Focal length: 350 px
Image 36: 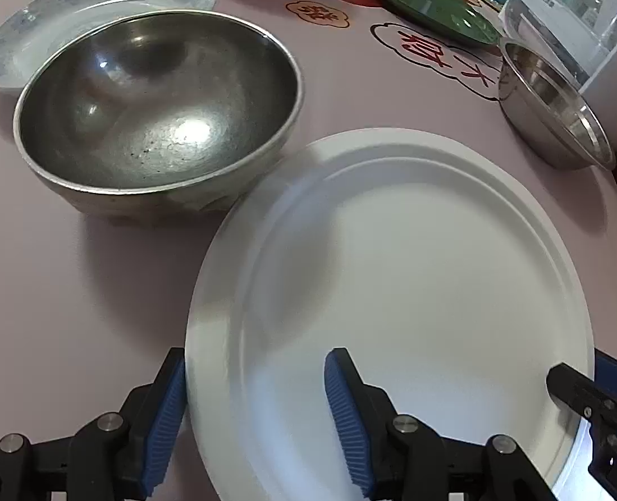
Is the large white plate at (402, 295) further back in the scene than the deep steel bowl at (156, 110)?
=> Yes.
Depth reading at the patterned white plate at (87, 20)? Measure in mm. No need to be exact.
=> Roughly 187 mm.
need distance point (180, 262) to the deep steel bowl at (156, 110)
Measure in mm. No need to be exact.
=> Roughly 67 mm.
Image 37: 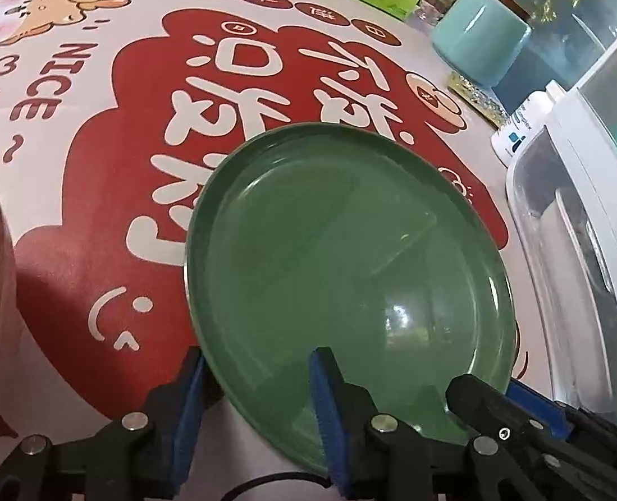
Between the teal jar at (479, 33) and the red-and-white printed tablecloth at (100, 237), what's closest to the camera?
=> The red-and-white printed tablecloth.
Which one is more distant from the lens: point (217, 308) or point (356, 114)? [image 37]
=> Point (356, 114).
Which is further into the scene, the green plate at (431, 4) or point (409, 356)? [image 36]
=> The green plate at (431, 4).
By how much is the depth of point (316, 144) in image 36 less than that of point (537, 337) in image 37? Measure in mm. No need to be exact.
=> 49 mm.
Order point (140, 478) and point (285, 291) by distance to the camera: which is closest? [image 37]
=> Point (140, 478).
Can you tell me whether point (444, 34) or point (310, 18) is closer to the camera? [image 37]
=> Point (310, 18).
